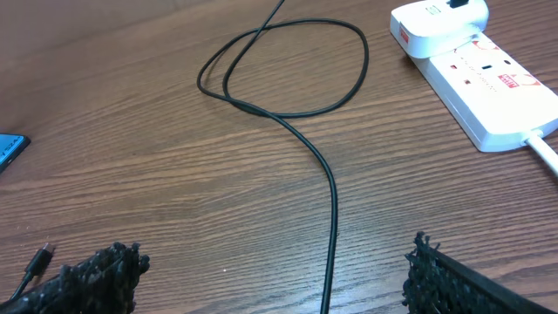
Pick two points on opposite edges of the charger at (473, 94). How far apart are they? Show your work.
Physical size ≈ 7.2 cm
Edge pixels: (455, 117), (507, 54)
Size in the image = √((507 − 455)² + (117 − 54)²) = 82 px
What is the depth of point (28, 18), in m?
0.559
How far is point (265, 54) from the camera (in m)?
0.381
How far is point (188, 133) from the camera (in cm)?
32.0
